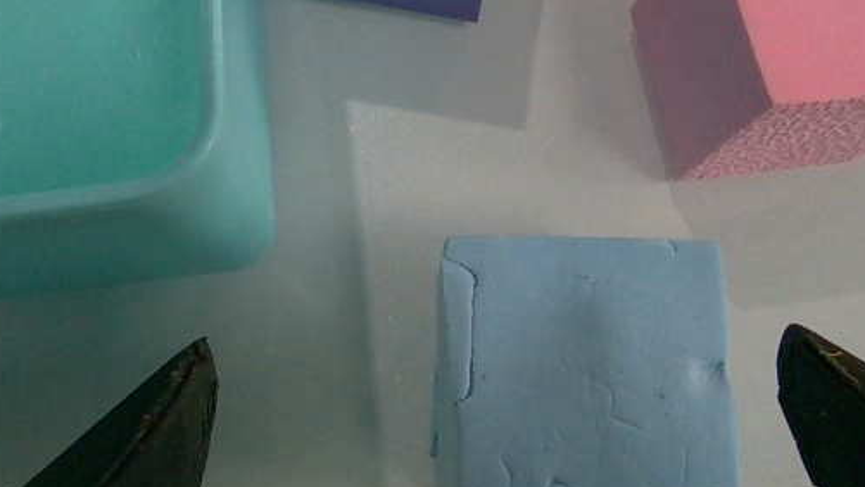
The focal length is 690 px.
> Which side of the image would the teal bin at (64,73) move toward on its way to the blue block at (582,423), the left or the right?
right
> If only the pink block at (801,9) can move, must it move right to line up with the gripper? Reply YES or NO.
NO
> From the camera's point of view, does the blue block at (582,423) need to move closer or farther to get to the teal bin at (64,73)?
farther
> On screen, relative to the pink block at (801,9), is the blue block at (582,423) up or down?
down
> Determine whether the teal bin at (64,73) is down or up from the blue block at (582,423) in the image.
up
